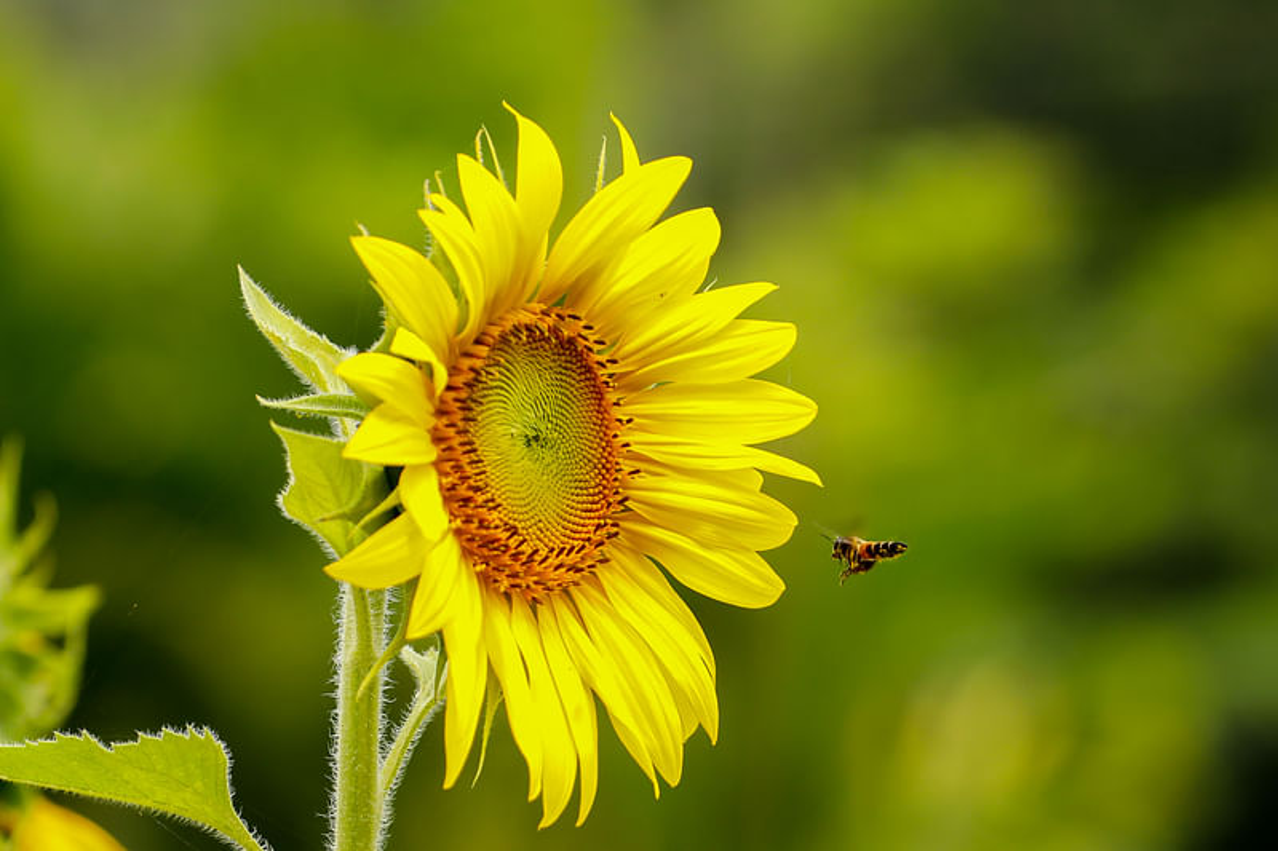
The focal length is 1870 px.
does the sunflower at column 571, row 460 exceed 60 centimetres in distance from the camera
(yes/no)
no
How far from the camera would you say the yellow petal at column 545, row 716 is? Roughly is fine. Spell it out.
thirty-three centimetres
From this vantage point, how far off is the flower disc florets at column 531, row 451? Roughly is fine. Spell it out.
thirty-eight centimetres
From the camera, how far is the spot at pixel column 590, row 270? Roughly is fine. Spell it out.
thirty-seven centimetres
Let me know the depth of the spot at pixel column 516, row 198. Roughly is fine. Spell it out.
thirty-four centimetres
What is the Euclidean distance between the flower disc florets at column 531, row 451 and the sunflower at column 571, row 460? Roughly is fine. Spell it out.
one centimetre
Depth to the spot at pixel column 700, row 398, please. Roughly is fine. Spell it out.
thirty-seven centimetres
